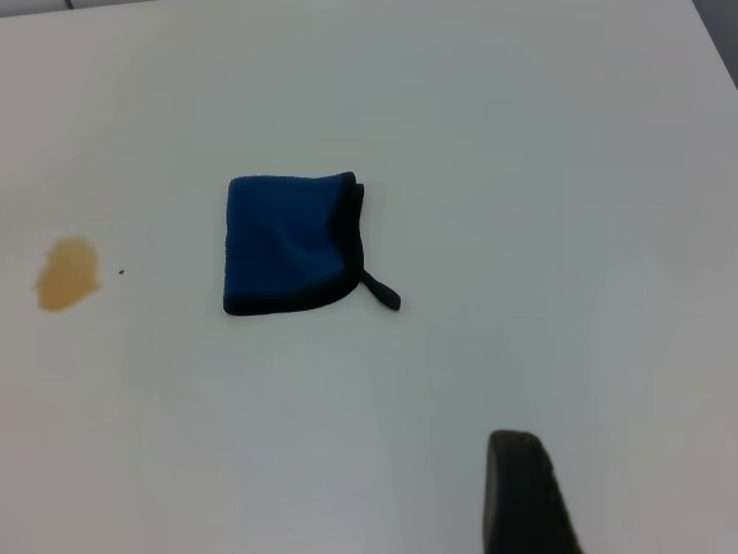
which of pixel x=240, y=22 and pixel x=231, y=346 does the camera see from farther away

pixel x=240, y=22

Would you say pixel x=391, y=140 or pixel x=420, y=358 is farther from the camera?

pixel x=391, y=140

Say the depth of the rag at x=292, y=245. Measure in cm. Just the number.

59.6

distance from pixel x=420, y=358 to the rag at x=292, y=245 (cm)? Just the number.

13.7

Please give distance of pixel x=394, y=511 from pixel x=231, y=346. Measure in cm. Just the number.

16.7

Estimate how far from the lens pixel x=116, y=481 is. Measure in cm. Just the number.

50.3

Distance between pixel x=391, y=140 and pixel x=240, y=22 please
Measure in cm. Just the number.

22.5

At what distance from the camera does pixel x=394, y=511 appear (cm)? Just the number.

48.1

